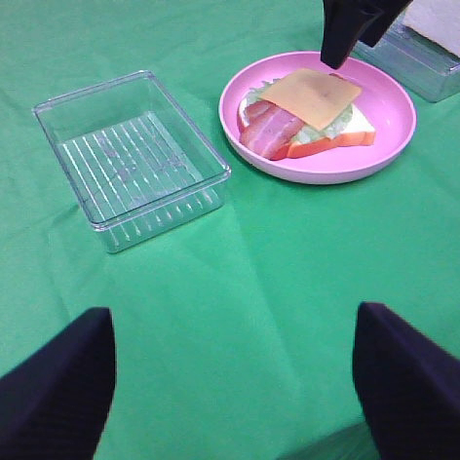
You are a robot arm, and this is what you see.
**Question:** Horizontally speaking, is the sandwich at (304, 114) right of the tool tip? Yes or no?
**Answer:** Yes

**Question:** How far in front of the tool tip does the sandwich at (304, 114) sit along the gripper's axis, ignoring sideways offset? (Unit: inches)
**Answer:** 16.1 inches

